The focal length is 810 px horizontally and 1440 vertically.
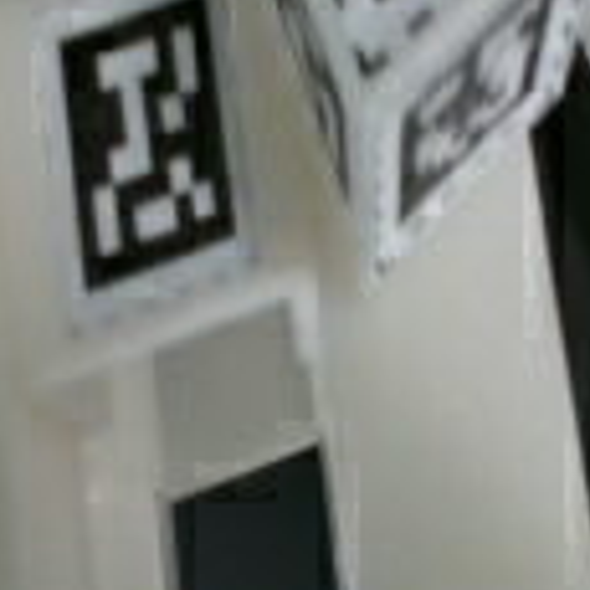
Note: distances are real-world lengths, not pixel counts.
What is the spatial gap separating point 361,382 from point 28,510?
0.148 ft

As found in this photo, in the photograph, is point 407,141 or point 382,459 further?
point 382,459

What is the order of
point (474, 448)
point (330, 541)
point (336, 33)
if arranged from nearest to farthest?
point (336, 33) → point (474, 448) → point (330, 541)

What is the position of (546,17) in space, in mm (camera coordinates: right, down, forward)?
(27, -17, 87)

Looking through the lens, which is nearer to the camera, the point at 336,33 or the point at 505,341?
the point at 336,33

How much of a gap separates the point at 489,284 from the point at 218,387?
101 mm

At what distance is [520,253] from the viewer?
10.6 cm

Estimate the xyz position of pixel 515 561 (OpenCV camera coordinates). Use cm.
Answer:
(2.8, 1.9, 10.0)

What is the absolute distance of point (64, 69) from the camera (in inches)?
4.39

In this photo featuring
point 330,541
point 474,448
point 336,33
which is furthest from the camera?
point 330,541

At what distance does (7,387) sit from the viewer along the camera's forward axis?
0.109 meters

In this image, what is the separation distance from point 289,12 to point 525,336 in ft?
0.131

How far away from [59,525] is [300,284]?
4.1 cm

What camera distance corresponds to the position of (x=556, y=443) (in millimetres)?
102

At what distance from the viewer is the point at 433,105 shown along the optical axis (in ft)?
0.271

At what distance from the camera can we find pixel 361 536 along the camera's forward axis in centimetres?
10.3

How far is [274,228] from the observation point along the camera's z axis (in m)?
0.107

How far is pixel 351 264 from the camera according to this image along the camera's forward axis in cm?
10.7

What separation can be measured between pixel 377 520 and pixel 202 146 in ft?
0.118

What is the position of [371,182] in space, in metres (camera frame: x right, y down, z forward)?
(0.008, -0.007, 0.085)

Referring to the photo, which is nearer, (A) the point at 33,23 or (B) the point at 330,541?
(A) the point at 33,23

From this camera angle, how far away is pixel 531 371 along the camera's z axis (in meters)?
0.104
